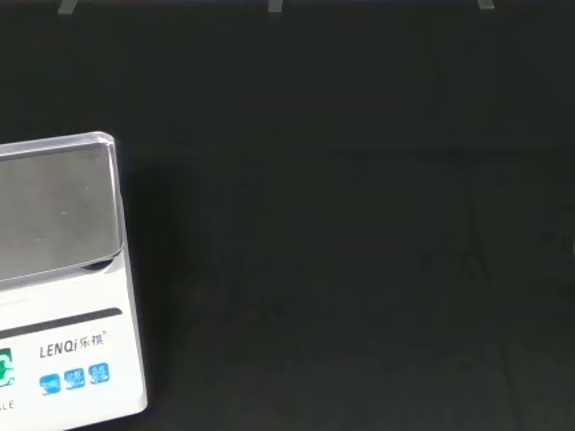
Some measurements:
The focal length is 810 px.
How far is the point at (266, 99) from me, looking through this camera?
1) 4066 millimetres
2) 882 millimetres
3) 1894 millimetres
2
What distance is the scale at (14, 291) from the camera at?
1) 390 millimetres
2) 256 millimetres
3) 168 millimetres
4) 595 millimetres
4
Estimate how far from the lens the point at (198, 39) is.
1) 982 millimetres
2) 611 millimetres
1
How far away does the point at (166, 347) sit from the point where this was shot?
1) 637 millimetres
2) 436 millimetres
1
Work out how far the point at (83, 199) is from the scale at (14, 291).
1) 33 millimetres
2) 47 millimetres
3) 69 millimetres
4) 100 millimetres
4
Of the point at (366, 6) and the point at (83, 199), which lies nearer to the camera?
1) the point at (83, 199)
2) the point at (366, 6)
1
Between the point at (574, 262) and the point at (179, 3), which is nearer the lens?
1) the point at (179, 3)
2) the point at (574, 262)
2
